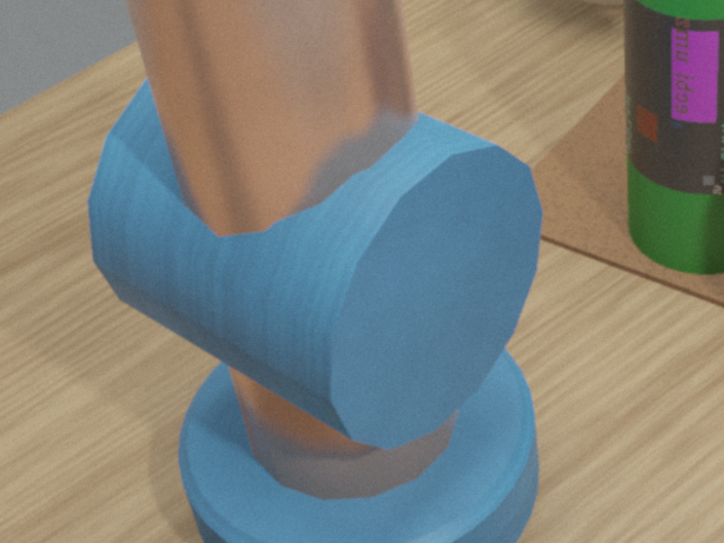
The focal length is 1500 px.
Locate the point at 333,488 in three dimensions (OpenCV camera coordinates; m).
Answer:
(-0.009, 0.069, 0.473)

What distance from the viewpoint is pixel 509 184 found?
0.42 meters

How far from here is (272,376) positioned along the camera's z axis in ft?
1.37

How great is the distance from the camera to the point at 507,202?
42.6 cm

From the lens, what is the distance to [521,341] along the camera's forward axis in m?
0.57

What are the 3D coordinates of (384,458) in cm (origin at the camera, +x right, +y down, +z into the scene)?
(0.7, 5.8, 46.7)

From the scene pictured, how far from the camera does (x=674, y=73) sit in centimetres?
51.8

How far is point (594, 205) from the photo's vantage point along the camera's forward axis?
0.61 meters

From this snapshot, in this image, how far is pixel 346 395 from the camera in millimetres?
402

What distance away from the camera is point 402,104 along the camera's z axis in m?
0.40

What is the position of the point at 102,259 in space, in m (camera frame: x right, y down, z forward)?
(-0.078, -0.004, 0.449)

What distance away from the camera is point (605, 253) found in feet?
1.94
